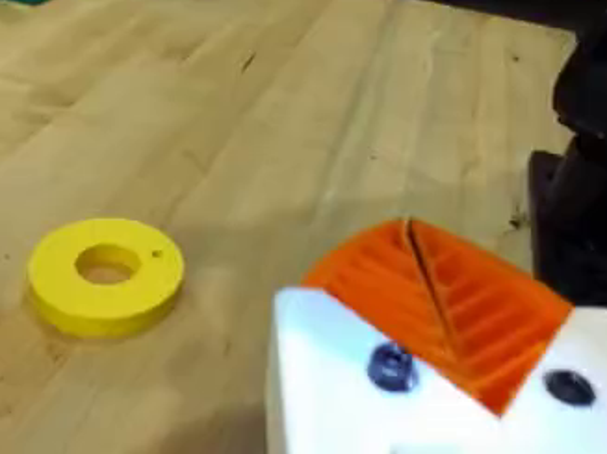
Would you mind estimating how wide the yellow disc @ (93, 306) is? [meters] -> 0.085
